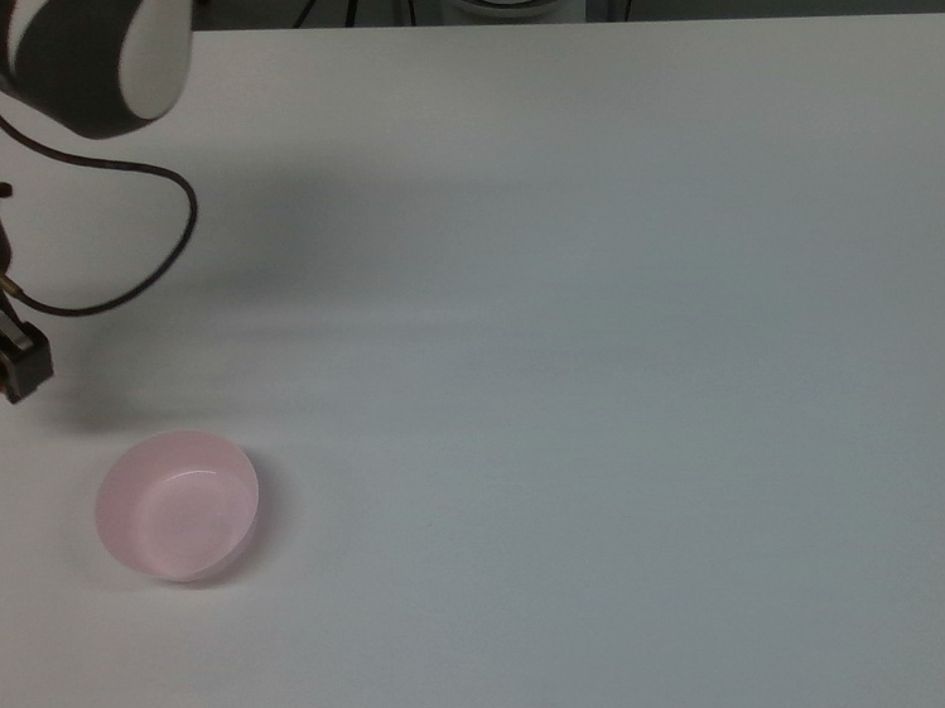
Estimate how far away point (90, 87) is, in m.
0.605
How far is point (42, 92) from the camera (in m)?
0.611
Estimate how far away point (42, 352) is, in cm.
75.7
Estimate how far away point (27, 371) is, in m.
0.777
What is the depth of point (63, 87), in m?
0.600
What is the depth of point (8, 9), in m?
0.594
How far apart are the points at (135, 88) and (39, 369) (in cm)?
25.7
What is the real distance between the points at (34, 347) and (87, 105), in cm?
20.0
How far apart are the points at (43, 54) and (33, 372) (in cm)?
26.1
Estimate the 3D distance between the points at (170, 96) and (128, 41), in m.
0.048
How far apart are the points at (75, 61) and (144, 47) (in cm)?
3.7
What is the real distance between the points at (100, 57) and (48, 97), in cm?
4.0
